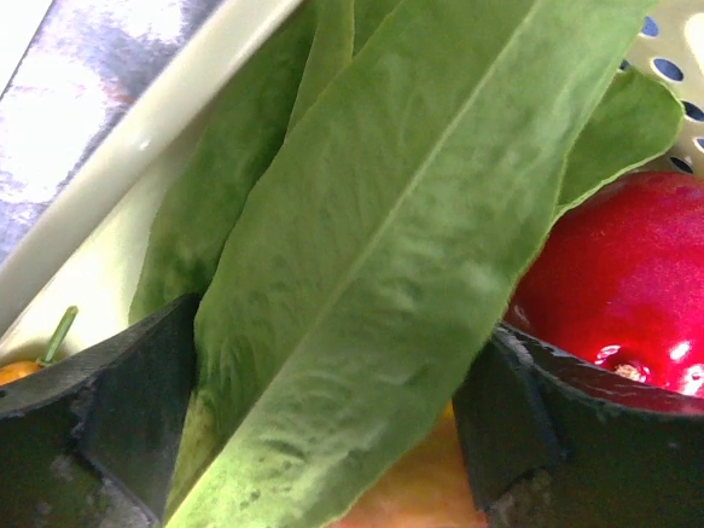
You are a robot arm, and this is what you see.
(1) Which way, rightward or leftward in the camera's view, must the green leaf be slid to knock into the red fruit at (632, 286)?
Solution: Rightward
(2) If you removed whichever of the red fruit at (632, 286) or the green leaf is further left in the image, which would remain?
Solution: The red fruit
